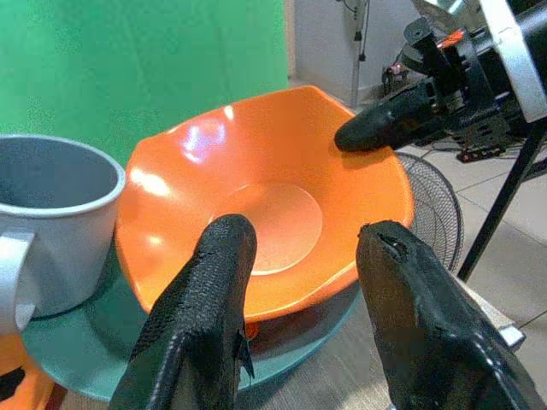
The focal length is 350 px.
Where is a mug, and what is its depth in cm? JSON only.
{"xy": [54, 284], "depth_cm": 19.6}
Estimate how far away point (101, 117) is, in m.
0.345
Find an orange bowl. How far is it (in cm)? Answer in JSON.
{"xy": [261, 158], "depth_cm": 31.3}
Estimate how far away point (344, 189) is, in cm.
25.6
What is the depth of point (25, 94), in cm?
30.5
